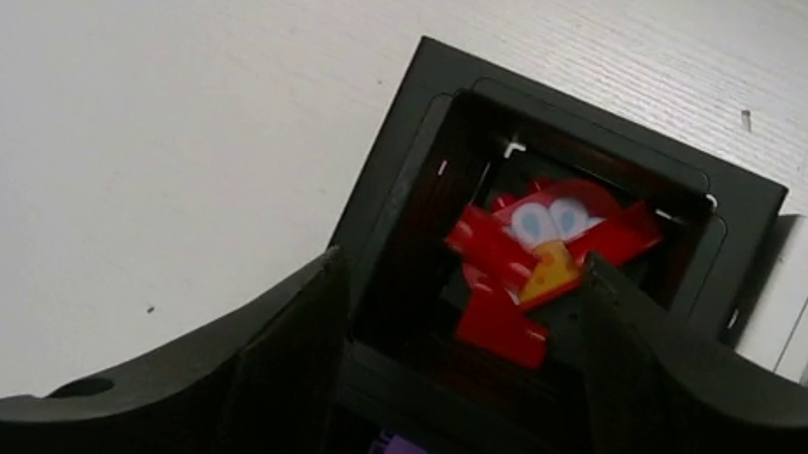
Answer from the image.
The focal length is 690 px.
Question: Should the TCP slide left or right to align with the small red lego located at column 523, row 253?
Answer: Right

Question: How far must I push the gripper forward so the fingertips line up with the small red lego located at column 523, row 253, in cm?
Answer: About 6.2cm

